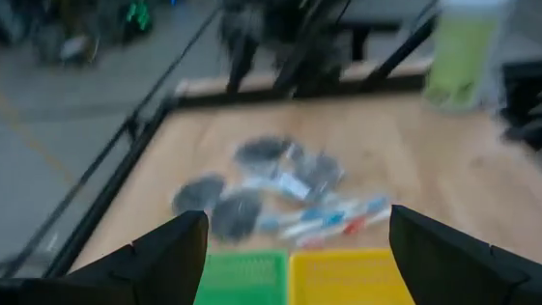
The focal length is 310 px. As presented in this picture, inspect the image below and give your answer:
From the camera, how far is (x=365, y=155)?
22.21 inches

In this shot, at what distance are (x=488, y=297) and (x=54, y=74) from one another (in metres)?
4.852

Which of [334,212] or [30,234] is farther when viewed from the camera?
[30,234]

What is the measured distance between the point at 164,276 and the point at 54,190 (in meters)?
2.436

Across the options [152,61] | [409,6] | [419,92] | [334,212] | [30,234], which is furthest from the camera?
[152,61]

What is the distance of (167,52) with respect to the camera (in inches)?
156.07

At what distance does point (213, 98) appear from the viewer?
0.796 m

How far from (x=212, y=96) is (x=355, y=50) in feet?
1.802

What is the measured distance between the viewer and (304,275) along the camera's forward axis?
0.361 metres

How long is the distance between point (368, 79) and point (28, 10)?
493.5 cm

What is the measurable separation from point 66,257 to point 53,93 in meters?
3.740

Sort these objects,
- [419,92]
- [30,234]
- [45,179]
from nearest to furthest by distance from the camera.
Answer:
[419,92] < [30,234] < [45,179]

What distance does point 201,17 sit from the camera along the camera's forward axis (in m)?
4.992

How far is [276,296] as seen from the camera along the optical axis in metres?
0.374

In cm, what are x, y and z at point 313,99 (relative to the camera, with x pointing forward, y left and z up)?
(75.5, -10.2, 12.5)

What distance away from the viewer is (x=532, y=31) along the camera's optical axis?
9.626 feet

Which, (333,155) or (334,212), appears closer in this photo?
(334,212)

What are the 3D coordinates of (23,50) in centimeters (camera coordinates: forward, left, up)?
(494.5, 394.0, 162.3)

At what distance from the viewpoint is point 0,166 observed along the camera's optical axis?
2.379 meters

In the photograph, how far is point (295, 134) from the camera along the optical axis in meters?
0.648

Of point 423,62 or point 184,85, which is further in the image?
point 184,85

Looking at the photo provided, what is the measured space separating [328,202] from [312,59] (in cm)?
21.6

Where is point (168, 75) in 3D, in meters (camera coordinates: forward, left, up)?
(3.354, 1.096, 0.820)
